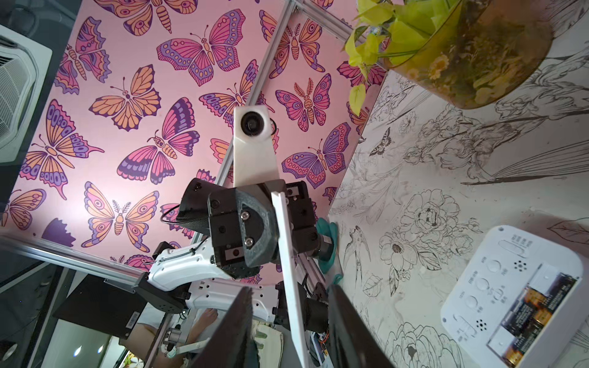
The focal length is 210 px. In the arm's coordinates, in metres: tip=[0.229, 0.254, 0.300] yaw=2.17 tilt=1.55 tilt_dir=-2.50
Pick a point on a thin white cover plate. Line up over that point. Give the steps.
Thin white cover plate: pixel (288, 254)
Going straight down, the gripper lands: below the picture
Error right in the picture ≈ 0.000 m
Error up in the picture ≈ 0.023 m
Picture right, in the arm's axes = (cos(yaw), sin(yaw)) = (cos(2.17), sin(2.17)) = (-0.564, 0.826)
Picture up, in the arm's axes = (-sin(yaw), cos(yaw)) = (-0.826, -0.564)
Move = error right × picture right + error up × picture up = 0.000 × (-0.564, 0.826) + 0.023 × (-0.826, -0.564) = (-0.019, -0.013) m
New position = tip + move = (0.229, 0.254) + (-0.019, -0.013) = (0.210, 0.241) m
Distance to move = √((-0.019)² + (-0.013)²) = 0.023 m
Lined up before the move (within 0.02 m)? 0.023 ≥ 0.02, so no
